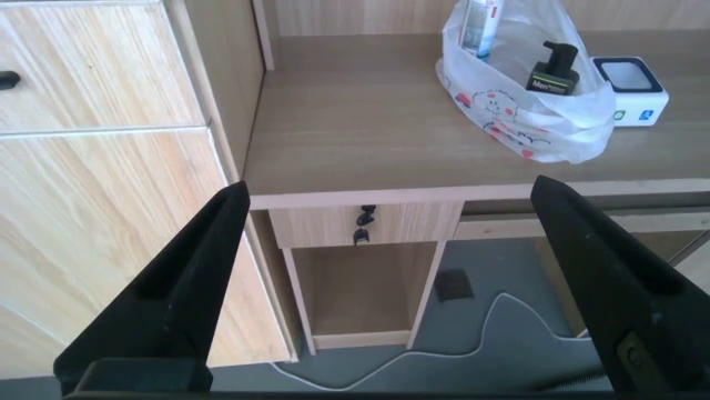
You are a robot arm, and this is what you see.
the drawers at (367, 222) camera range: 53cm
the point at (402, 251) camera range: 101cm
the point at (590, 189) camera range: 51cm
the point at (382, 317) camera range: 96cm
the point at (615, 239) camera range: 9cm
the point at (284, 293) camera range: 76cm
